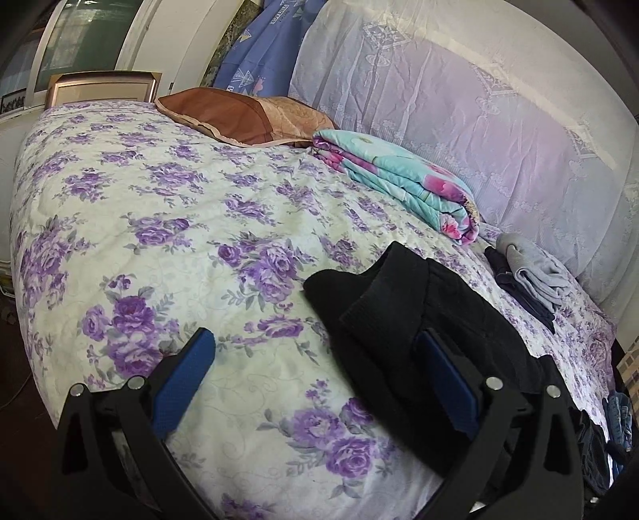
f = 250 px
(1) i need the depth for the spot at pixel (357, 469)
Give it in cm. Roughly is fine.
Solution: That's 7cm.
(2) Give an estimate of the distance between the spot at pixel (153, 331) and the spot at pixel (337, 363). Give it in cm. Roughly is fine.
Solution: I'd say 9cm.
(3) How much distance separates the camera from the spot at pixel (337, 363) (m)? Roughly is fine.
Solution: It's 0.12m away.
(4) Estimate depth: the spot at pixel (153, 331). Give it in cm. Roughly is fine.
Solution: It's 9cm away.
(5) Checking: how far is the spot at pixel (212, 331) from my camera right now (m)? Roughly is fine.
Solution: The depth is 0.10m.
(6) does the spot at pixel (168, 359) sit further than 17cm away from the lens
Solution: No.
